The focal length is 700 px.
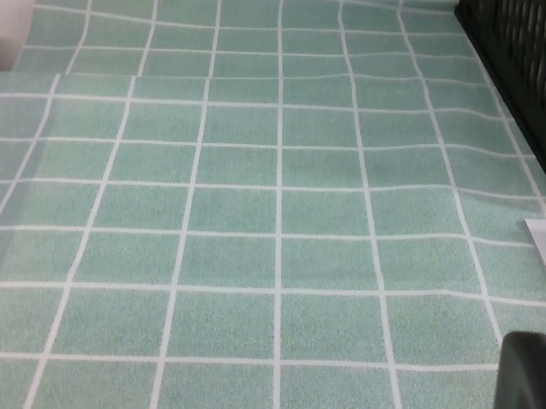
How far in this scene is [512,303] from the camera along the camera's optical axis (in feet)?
1.107

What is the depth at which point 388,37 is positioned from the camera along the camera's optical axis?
56.5 centimetres

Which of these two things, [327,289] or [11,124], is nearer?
[327,289]

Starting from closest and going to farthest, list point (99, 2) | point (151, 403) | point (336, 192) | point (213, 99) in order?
point (151, 403), point (336, 192), point (213, 99), point (99, 2)

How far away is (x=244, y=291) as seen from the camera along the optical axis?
343 mm

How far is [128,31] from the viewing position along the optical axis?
1.839ft

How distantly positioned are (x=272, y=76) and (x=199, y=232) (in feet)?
0.583

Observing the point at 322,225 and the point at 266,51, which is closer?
the point at 322,225

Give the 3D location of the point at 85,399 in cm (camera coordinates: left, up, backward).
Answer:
(7.7, -8.0, -29.5)

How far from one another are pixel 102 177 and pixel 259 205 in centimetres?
9.4

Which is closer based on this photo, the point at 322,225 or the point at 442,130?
the point at 322,225

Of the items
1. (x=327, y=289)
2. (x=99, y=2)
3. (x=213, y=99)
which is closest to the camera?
(x=327, y=289)

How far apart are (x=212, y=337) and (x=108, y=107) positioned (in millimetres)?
212

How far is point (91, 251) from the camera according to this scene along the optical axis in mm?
364

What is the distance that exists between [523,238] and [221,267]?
0.526 feet

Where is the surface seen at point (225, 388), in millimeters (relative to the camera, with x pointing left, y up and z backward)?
(20, -78, -298)

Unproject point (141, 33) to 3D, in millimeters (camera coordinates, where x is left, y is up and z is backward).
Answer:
(104, 135, -560)

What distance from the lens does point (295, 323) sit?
327 millimetres

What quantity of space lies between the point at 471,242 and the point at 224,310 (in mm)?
136

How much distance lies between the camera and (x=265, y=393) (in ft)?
0.974

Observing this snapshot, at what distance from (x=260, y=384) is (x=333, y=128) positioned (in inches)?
8.06

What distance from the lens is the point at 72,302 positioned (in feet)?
1.105

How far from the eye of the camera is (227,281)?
348mm
